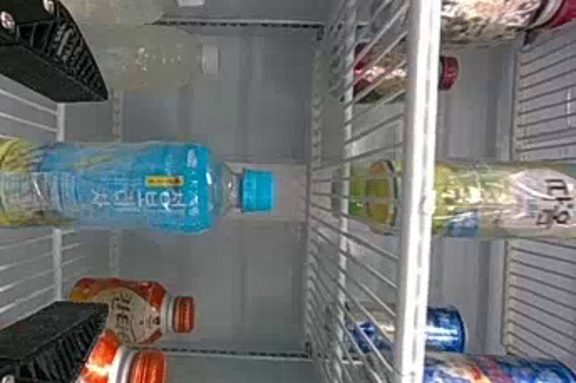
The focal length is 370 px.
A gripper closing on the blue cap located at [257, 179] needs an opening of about 2 cm.
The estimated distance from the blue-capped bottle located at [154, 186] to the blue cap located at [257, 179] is 7 cm.
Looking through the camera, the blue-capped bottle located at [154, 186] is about 24 cm away.
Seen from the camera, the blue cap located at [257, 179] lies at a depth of 25 cm.
